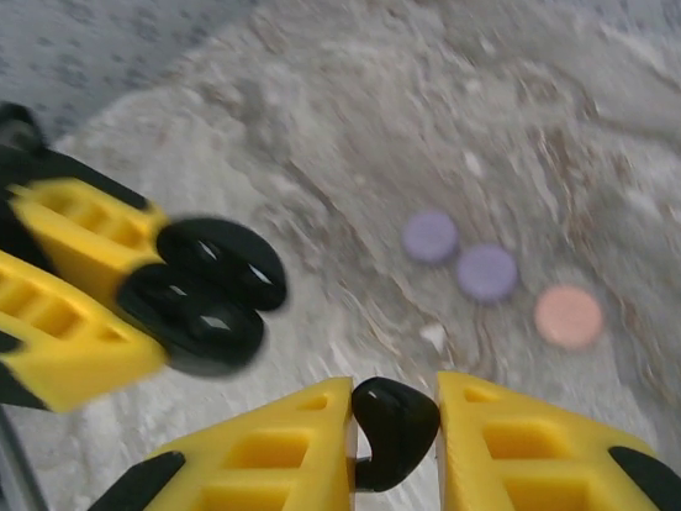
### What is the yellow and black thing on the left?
It looks like another gripper with yellow jaws and glossy black tips.

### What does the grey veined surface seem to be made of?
Marble or marble-look stone

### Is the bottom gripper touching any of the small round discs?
No, none of them

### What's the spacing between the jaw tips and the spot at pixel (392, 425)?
0.5 inches

